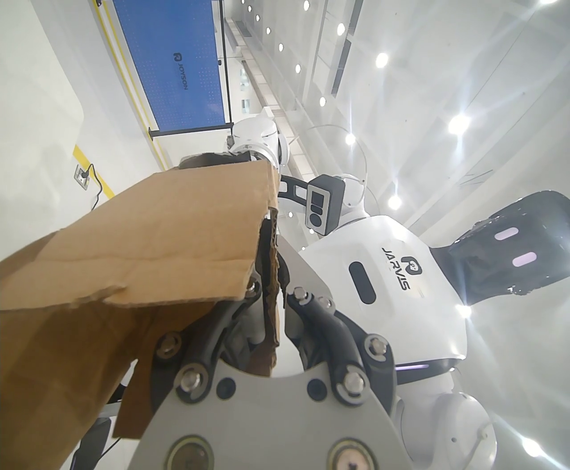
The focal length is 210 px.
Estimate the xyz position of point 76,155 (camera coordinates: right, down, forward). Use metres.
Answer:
(-1.223, -0.517, 1.251)

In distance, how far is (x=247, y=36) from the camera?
608.4 centimetres

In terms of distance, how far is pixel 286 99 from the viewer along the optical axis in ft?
20.55

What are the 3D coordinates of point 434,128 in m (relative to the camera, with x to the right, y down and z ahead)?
(2.811, -1.909, 3.529)

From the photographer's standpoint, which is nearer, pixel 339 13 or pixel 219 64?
pixel 219 64

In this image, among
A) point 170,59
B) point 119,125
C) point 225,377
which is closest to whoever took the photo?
point 225,377

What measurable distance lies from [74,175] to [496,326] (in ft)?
16.47

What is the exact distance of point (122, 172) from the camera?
1.93m

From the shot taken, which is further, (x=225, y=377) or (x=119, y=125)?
(x=119, y=125)

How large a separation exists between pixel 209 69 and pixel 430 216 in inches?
173.86

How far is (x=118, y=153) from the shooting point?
1.89 m

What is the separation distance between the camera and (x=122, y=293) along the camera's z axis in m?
0.06

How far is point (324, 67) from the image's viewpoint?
499.8cm

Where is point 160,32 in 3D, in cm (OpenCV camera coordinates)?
(-110.5, -204.4, 195.0)

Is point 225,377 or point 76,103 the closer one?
point 225,377

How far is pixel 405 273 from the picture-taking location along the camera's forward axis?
31.2 centimetres

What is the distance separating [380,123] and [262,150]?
5229mm

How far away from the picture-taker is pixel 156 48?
2.06m

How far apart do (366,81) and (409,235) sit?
211.98 inches

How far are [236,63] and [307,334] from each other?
303.10 inches

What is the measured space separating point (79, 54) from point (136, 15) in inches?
32.42

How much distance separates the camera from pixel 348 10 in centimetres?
387.3

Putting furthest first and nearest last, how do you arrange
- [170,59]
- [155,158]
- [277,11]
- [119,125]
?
[277,11] → [155,158] → [170,59] → [119,125]
